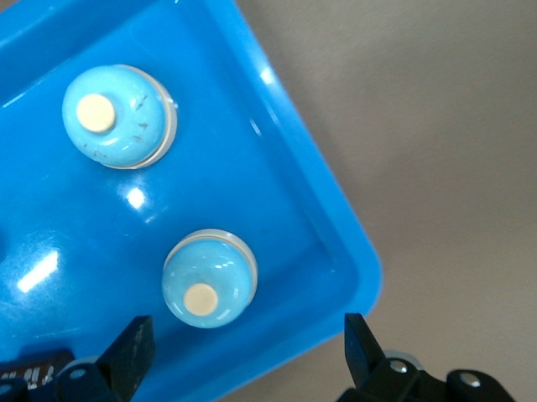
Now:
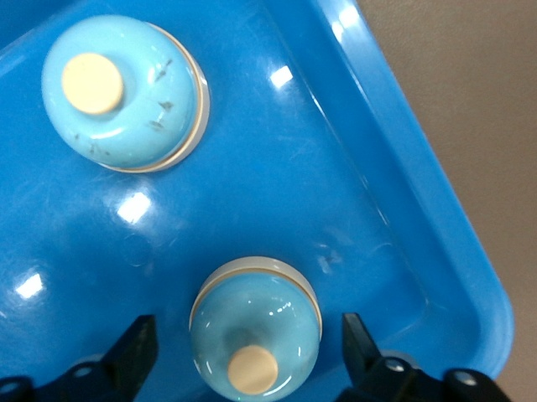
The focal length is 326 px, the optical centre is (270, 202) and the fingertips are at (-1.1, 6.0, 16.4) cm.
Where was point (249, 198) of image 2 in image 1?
[206, 187]
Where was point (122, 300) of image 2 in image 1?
[116, 260]
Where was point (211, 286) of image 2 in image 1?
[178, 248]
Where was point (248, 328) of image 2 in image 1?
[199, 273]
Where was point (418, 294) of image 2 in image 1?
[327, 256]
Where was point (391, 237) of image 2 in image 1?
[307, 215]
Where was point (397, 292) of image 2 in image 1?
[313, 255]
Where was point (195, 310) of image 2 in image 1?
[166, 264]
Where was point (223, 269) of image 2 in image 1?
[187, 237]
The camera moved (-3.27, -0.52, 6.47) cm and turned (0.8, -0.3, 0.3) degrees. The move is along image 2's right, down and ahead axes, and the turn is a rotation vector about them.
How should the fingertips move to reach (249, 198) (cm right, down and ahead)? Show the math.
In image 1: (206, 187)
Lens distortion: small
With the camera's turn undone = (206, 187) rotated by (-0.8, 0.3, -0.3) degrees = (208, 192)
Disparity in x = 208 - 249 = -41 px
Pixels from centre = 208 - 270 = -62 px
Depth = (focal length * move right - pixels from centre * move ahead) / disparity = (326 * (-3.27) - (-62) * 6.47) / (-41) = (-1066.02 - (-401.14)) / (-41) = -664.88 / (-41) = 16.2 cm
Right of the camera = (x - centre x) * depth / focal length = (249 - 270) * 16.2 / 326 = -1.0 cm
Down from the camera = (y - centre y) * depth / focal length = (198 - 202) * 16.2 / 326 = -0.2 cm
From the fingertips = (right, down, depth) - fingertips = (-1.0, -0.2, 16.2) - (-1.1, 6.0, 16.4) = (0.1, -6.2, -0.2) cm
Is that point where the fingertips would close? no
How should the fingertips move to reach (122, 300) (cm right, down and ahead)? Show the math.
In image 1: (116, 260)
Lens distortion: small
With the camera's turn undone = (116, 260) rotated by (-0.8, 0.3, -0.3) degrees = (118, 265)
Disparity in y = 265 - 300 = -35 px
Pixels from centre = 265 - 202 = 63 px
Depth = (focal length * move down - pixels from centre * move ahead) / disparity = (326 * (-0.52) - 63 * 6.47) / (-35) = (-169.52 - 407.61) / (-35) = -577.13 / (-35) = 16.5 cm
Right of the camera = (x - centre x) * depth / focal length = (122 - 270) * 16.5 / 326 = -7.5 cm
Down from the camera = (y - centre y) * depth / focal length = (300 - 202) * 16.5 / 326 = 5.0 cm
From the fingertips = (right, down, depth) - fingertips = (-7.5, 5.0, 16.5) - (-1.1, 6.0, 16.4) = (-6.4, -1.0, 0.1) cm
Is that point where the fingertips would close? no
